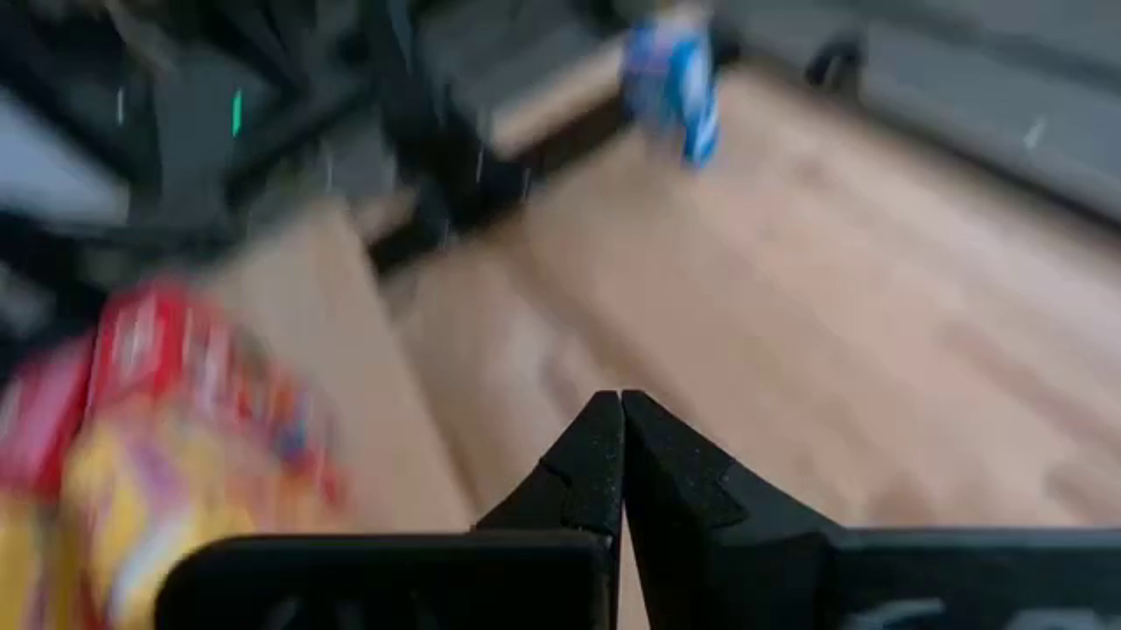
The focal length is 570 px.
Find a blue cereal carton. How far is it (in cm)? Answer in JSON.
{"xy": [668, 51], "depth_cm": 53.0}
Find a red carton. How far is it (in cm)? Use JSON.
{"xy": [44, 391], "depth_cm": 24.2}
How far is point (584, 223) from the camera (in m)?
0.617
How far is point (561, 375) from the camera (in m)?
0.507
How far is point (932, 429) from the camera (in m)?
0.382
